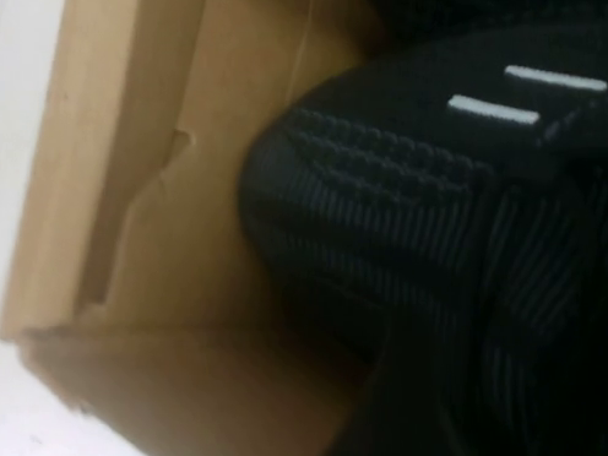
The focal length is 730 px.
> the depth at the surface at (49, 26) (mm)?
447
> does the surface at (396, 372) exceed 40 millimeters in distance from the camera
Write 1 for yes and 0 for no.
1
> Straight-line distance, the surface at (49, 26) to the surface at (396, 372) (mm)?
424
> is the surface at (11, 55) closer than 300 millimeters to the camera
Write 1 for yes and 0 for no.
0
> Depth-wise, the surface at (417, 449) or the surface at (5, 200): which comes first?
surface at (417, 449)
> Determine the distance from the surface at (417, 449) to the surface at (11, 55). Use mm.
480
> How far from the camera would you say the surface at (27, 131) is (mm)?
444
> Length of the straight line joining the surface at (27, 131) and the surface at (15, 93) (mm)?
33
